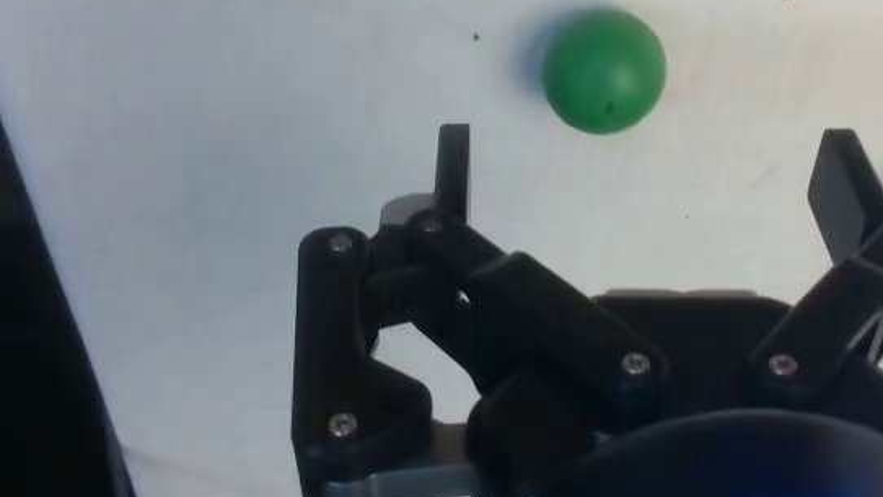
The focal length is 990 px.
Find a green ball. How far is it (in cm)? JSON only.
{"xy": [606, 59], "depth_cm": 33.7}
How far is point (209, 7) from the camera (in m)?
0.356
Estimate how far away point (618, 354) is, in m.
0.138
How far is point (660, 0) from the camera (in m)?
0.360
